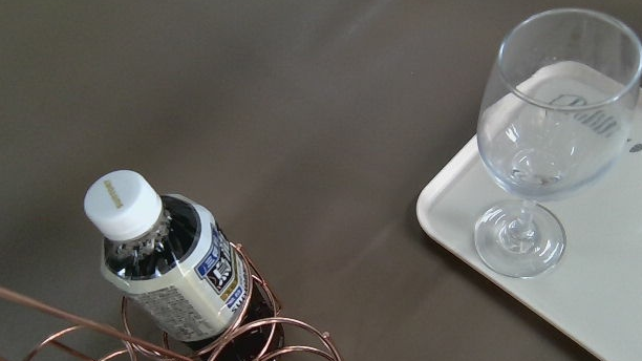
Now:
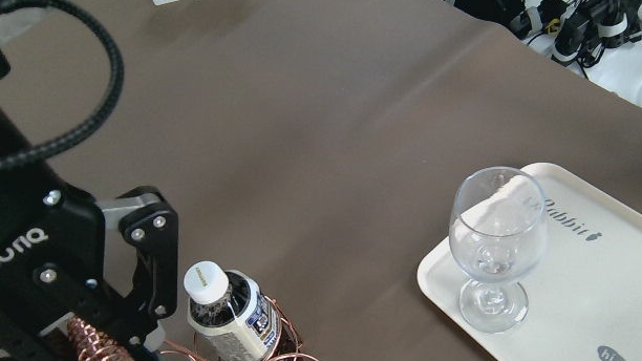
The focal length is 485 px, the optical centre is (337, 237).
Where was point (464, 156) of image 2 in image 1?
[462, 64]
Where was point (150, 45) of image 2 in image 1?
out of view
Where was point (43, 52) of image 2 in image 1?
out of view
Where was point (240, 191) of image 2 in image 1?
[179, 127]
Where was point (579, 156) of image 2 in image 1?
hidden
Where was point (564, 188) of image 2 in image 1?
[593, 92]
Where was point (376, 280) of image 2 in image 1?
[363, 223]
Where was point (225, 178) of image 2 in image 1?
[157, 113]
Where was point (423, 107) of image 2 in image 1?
[404, 10]
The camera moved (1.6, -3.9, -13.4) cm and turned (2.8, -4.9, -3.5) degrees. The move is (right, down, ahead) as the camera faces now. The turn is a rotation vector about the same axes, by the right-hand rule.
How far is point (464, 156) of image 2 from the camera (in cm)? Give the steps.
Same point in image 1: (462, 64)
Lens distortion: small
Corrected for the turn = (462, 64) rotated by (-2.8, 4.9, 3.5) degrees = (515, 95)
Shift in y = 95 − 156 = -61 px
Pixels from centre = 95 − 237 = -142 px
Depth = (focal length × move down − pixels from centre × move ahead) / shift = (485 × (-3.9) − (-142) × (-13.4)) / (-61) = (-1891.5 − 1902.8) / (-61) = -3794.3 / (-61) = 62.2 cm
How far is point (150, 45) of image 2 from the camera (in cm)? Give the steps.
Same point in image 1: out of view, so can't triangulate
Depth by eye ≈ 93.3 cm
